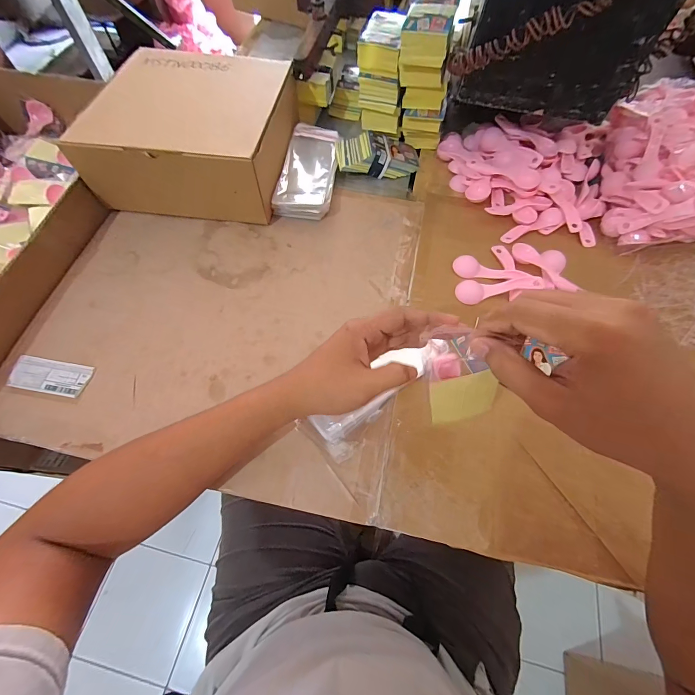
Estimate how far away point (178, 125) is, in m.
0.450
